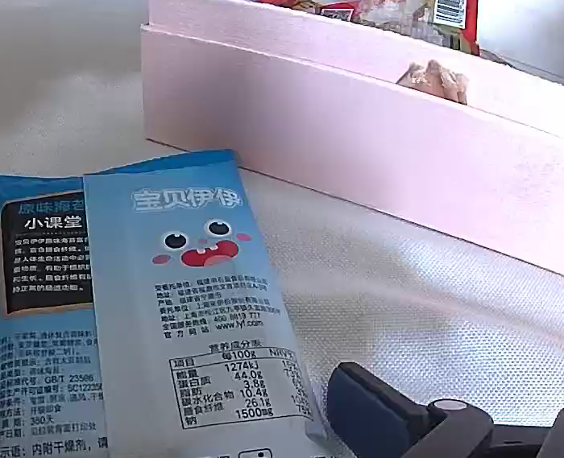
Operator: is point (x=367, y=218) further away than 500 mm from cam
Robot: no
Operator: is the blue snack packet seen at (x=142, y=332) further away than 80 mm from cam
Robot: yes
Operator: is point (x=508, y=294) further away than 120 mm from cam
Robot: yes
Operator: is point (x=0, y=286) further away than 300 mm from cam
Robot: no
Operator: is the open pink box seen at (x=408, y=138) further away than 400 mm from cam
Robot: no
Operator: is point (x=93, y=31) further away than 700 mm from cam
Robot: no
